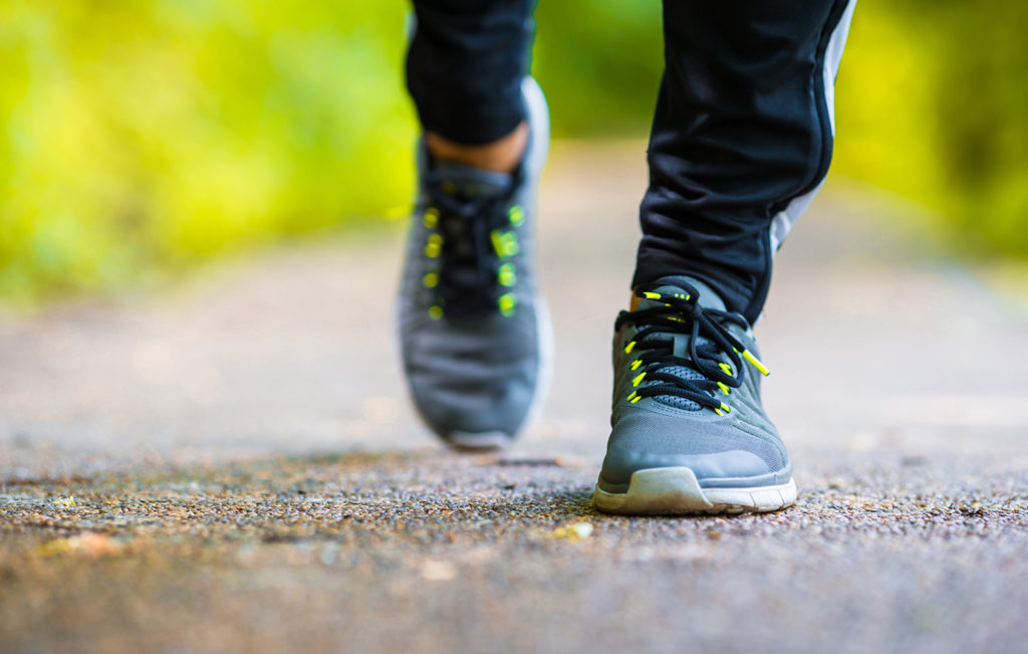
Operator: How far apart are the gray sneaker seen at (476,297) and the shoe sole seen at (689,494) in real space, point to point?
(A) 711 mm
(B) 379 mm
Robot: B
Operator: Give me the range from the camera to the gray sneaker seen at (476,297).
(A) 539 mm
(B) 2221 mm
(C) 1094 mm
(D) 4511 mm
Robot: C
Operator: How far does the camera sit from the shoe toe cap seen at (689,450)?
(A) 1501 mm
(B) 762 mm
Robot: B
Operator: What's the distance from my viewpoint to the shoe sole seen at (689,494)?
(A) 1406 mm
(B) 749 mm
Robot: B
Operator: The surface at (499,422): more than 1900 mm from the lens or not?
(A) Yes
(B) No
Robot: B
